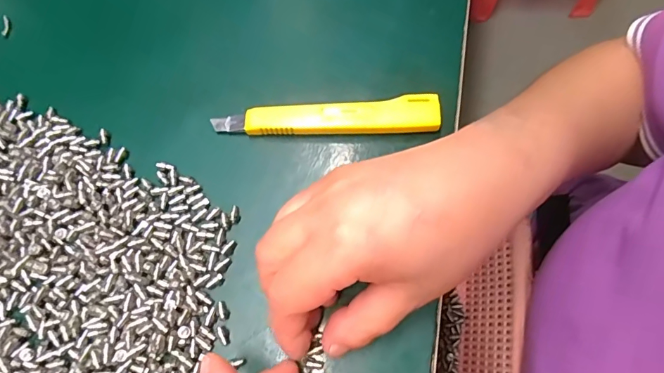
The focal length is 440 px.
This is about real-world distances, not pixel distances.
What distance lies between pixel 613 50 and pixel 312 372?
0.889 feet

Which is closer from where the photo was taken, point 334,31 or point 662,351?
point 662,351

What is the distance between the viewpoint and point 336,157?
258mm

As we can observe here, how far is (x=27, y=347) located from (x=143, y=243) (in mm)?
77

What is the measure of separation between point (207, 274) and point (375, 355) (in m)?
0.098

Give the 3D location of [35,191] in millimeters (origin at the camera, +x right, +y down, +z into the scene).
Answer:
(-169, 3, 250)

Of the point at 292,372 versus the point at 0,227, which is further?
the point at 0,227

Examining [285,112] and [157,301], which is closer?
[157,301]

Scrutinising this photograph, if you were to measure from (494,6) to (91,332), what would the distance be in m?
1.231

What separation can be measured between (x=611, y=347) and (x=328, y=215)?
0.487 ft

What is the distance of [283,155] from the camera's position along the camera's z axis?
0.865 ft

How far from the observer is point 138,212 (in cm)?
24.9

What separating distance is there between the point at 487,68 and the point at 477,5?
23.8cm

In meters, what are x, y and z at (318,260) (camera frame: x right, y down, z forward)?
(-0.005, 0.030, 0.175)

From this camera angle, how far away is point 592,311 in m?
0.214

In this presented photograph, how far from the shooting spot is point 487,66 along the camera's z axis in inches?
53.13

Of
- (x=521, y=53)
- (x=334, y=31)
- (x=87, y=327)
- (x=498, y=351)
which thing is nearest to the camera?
(x=87, y=327)

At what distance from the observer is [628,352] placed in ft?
0.637

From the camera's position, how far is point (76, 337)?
0.741ft

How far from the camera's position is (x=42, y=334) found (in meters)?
0.228

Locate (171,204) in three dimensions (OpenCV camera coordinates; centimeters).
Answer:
(-9.1, 1.1, 25.0)

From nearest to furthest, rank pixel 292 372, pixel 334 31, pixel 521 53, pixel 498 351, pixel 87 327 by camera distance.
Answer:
pixel 292 372 → pixel 87 327 → pixel 498 351 → pixel 334 31 → pixel 521 53

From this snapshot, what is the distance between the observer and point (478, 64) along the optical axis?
1345 millimetres
